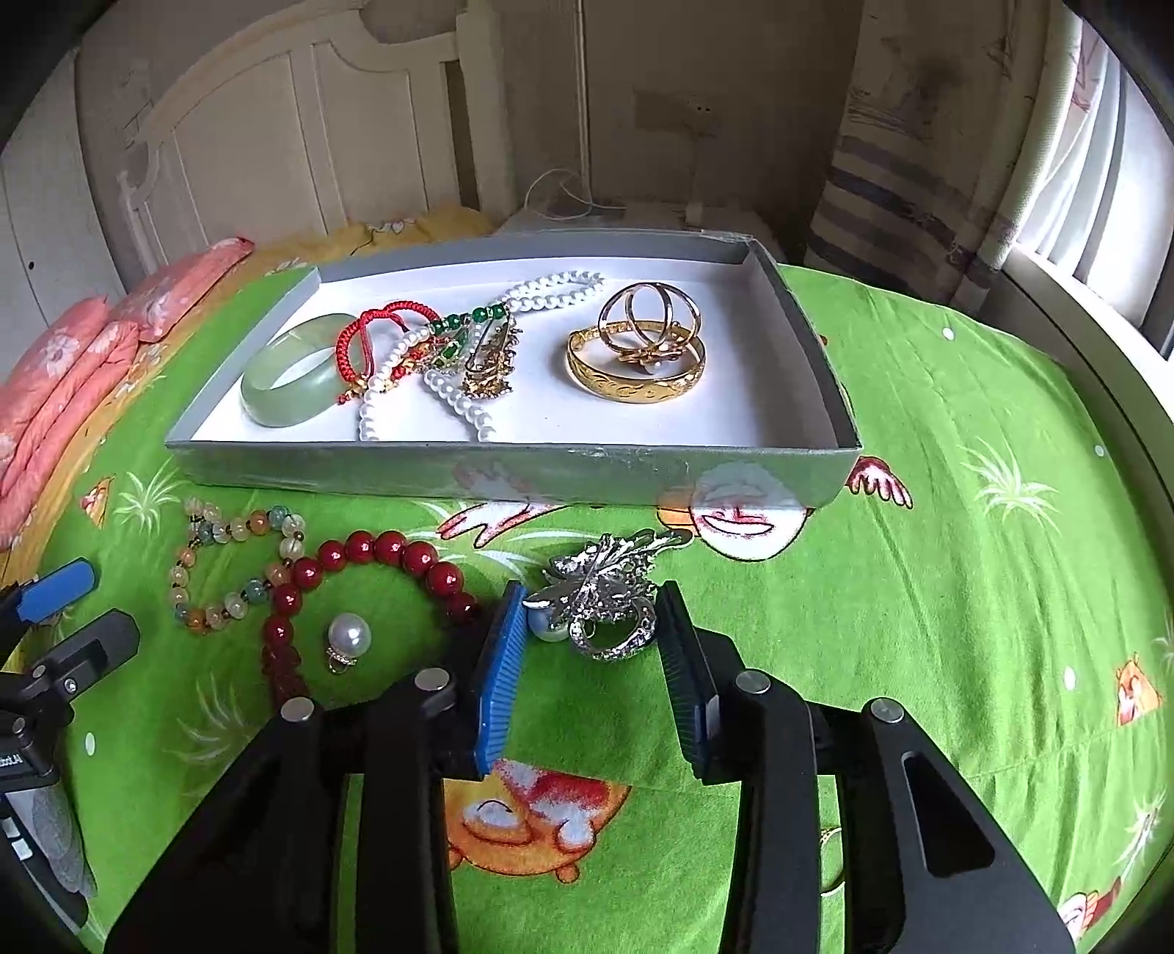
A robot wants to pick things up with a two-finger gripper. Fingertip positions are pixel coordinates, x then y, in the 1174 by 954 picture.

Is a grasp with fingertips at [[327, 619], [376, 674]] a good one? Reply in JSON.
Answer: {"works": true}

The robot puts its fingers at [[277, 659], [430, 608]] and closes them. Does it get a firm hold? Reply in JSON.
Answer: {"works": false, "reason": "blocked"}

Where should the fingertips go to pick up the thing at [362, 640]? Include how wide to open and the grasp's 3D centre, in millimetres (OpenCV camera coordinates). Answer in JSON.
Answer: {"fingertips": [[323, 613], [380, 682]], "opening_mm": 33, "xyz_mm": [-74, 49, 118]}

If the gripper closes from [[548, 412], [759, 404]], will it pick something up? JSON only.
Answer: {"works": false, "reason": "slips"}

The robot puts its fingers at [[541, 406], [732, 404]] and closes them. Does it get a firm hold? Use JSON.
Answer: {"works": false, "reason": "slips"}

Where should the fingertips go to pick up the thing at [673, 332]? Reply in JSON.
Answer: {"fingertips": [[546, 343], [723, 349]]}

